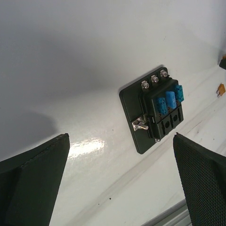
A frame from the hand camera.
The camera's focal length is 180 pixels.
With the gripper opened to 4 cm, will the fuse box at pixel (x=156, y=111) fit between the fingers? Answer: No
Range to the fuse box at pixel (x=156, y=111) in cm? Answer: 19.9
